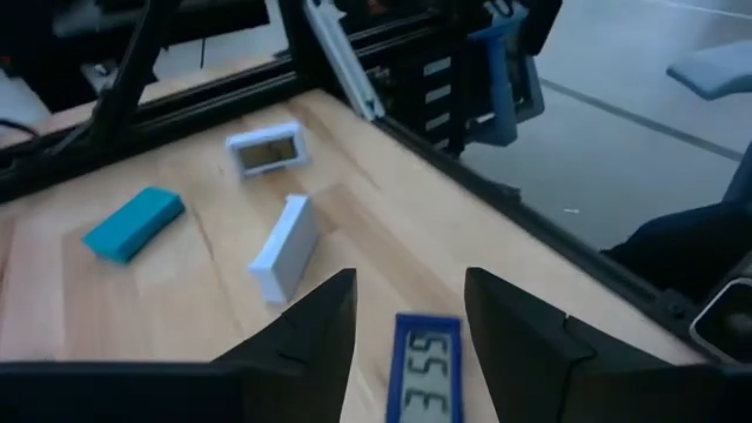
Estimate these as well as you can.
To close the gap between the teal block at (133,223) and the number display by moving only the teal block at (133,223), which way should the arm slide it in the image, left or right?
right

Reading the objects left to right like words in a sentence, does the teal block at (133,223) come before or after the number display?
before

Sorting items by how far they are from the camera, farthest first, does the teal block at (133,223) come after the number display?
no

Moving at the same steady speed straight from the camera, which could the gripper reach first, the teal block at (133,223) or the number display?
the number display

